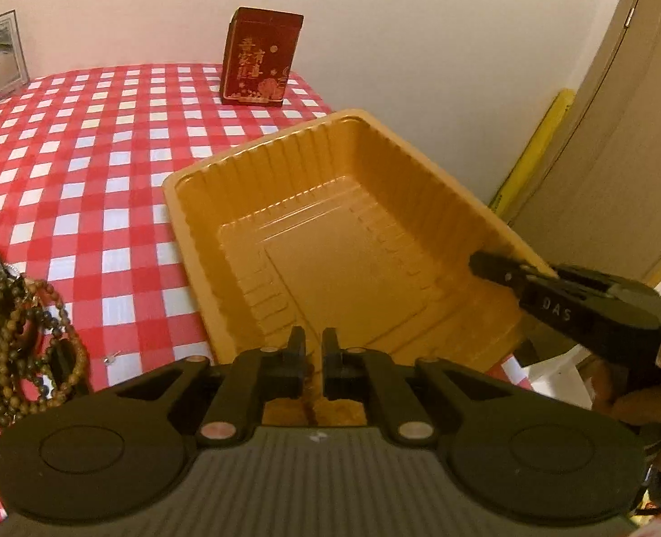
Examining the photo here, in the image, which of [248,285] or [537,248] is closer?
[248,285]

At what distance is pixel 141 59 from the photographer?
0.519 m

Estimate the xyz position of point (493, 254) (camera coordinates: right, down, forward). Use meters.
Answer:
(0.114, -0.008, 0.216)

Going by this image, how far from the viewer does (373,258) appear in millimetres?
297

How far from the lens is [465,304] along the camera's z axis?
0.847 ft

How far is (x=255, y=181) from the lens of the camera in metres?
0.307

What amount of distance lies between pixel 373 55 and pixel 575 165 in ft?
3.344

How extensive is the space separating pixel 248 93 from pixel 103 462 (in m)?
0.546

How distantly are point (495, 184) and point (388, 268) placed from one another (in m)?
1.408

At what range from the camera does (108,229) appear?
26.9 centimetres

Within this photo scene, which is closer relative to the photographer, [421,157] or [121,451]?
[121,451]

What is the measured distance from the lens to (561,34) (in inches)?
31.85

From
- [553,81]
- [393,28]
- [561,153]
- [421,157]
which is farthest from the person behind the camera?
[561,153]

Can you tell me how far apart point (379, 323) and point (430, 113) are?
91.6cm

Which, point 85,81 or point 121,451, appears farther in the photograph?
point 85,81

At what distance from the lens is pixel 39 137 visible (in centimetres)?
31.1

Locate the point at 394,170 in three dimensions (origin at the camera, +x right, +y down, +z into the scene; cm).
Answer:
(5.9, -8.9, 29.9)

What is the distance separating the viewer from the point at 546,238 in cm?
132.1

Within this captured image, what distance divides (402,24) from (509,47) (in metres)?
0.450

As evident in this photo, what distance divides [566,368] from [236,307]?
0.916 m

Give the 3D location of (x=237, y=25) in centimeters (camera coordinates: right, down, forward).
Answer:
(-13.2, -35.1, 38.1)

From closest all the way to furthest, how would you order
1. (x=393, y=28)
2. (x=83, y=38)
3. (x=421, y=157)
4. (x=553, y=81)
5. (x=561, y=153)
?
(x=421, y=157) → (x=83, y=38) → (x=393, y=28) → (x=553, y=81) → (x=561, y=153)

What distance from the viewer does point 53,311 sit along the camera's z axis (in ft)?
0.654
